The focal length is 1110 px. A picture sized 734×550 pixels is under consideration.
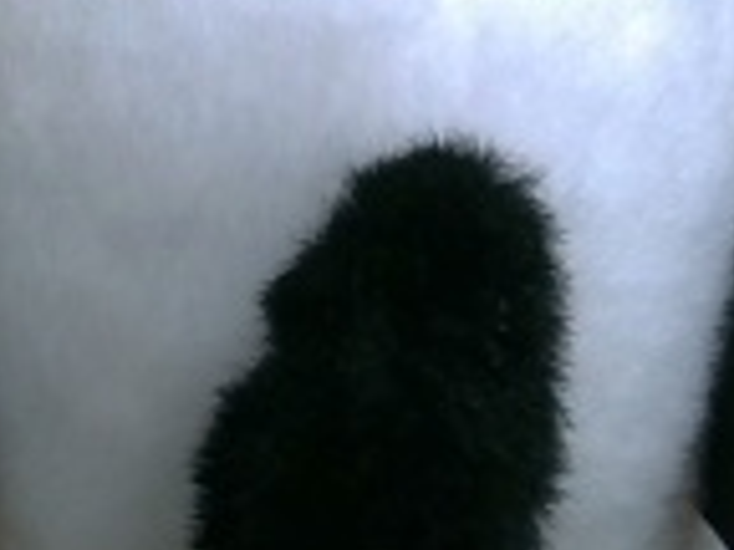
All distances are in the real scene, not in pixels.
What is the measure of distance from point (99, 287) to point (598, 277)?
0.116 ft

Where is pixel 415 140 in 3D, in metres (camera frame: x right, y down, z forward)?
(0.003, -0.009, 0.074)

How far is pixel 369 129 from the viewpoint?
0.074 m

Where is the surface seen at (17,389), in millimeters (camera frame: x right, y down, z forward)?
(-28, 9, 85)

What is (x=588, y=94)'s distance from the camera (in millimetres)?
78

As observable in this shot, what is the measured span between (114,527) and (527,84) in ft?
0.146

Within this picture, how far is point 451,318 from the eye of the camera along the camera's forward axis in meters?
0.073

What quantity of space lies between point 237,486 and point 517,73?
3.4 cm

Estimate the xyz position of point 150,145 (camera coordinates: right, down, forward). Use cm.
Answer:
(-1.5, -0.9, 7.5)

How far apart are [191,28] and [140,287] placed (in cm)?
1.9

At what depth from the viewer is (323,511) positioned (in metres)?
0.076

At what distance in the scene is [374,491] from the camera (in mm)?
75

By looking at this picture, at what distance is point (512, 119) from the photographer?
0.248 ft

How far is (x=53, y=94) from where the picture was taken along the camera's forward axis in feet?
0.252

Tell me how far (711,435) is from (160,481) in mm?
43

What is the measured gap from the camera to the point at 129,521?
0.083 meters

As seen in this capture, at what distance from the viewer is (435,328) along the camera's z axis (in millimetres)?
73
